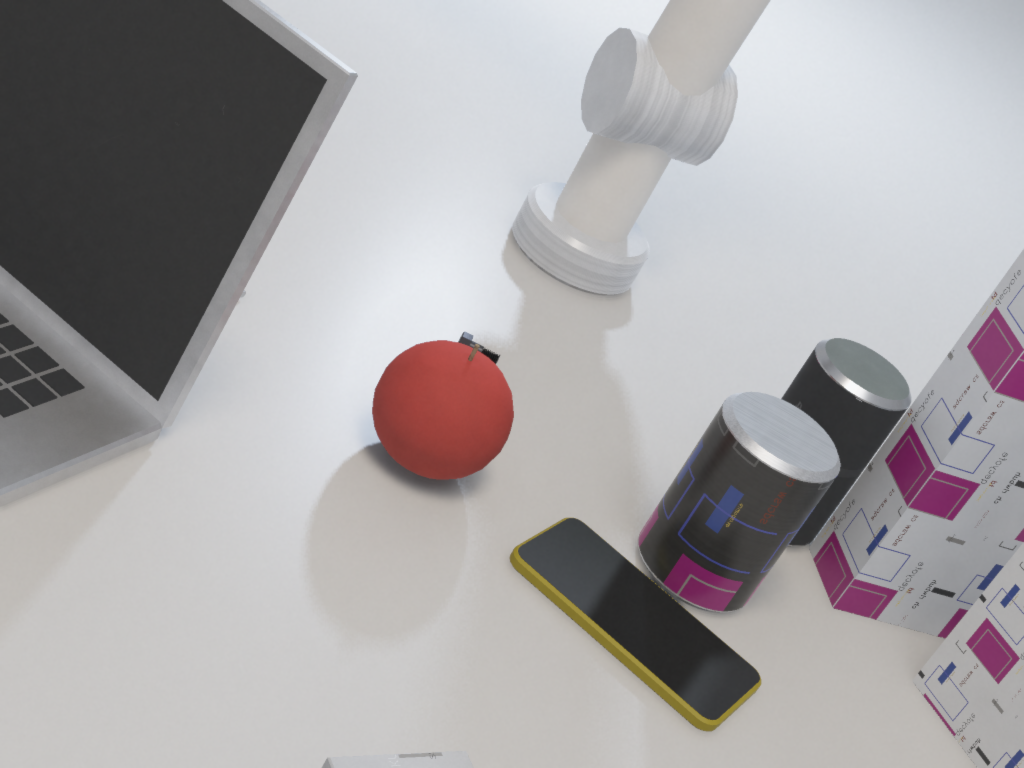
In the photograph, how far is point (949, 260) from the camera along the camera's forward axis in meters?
1.59

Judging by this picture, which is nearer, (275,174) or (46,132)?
(275,174)

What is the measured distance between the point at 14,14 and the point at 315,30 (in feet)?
1.72

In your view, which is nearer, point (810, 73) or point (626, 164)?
point (626, 164)

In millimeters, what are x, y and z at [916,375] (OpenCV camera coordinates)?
(325, -7, 1342)

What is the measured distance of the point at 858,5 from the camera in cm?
220.4

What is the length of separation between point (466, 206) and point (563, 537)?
369 millimetres

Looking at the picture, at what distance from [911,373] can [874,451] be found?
0.35 m

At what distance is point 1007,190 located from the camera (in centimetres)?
184.5

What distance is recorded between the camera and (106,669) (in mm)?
721

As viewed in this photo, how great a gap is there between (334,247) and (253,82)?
0.30 meters

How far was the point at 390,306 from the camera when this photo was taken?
1066 millimetres

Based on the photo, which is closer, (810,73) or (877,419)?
(877,419)

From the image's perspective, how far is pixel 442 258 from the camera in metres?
1.15

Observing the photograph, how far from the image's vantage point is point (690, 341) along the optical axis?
47.77 inches

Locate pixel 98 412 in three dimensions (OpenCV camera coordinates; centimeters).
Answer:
(-20.7, 1.4, 83.6)

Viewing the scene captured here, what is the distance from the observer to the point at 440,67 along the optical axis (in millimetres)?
1413

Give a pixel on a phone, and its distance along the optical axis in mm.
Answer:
[637,622], 901 mm
